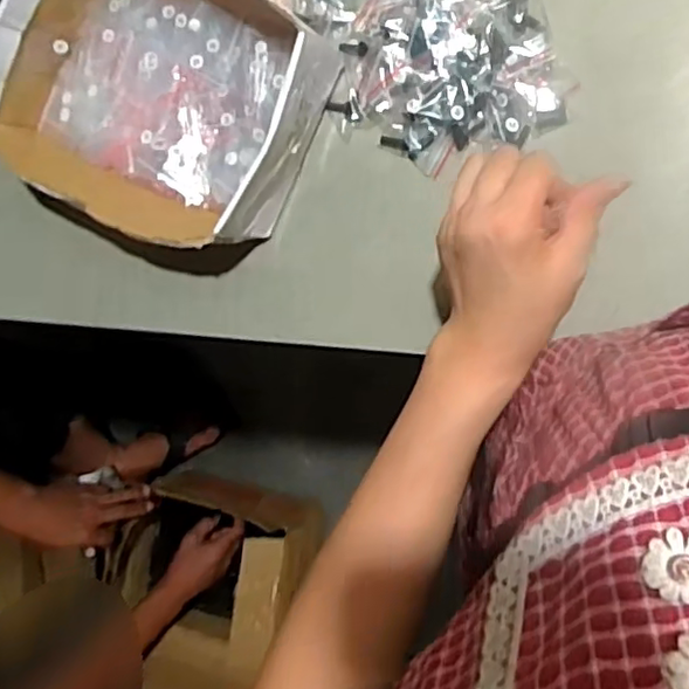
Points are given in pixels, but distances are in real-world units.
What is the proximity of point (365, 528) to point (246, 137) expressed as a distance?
0.969 ft

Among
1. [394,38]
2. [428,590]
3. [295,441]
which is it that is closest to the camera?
[428,590]

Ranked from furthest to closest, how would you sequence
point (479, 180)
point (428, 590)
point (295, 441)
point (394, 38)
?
point (295, 441), point (394, 38), point (428, 590), point (479, 180)

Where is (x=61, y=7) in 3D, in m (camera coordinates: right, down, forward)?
(-0.220, -0.269, 0.556)

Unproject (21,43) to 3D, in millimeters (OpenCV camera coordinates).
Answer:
(-241, -234, 550)

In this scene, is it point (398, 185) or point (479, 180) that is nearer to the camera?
point (479, 180)

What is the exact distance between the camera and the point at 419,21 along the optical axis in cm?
46.5

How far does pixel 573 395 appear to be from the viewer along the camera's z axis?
15.46 inches

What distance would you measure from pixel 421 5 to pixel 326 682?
1.386 feet

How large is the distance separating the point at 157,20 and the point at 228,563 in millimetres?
1140

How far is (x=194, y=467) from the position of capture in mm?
1595

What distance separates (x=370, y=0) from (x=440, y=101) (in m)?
0.099

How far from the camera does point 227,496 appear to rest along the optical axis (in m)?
1.602

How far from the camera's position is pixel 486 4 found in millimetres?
448

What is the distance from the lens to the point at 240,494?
63.48 inches

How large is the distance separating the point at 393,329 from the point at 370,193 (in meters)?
0.104

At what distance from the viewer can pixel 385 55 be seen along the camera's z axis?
0.478 meters

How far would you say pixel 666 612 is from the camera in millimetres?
238

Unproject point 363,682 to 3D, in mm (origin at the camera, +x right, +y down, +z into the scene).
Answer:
(17, 168, 417)

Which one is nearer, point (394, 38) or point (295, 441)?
point (394, 38)

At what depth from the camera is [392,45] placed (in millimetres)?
474

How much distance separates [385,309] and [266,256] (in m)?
0.105
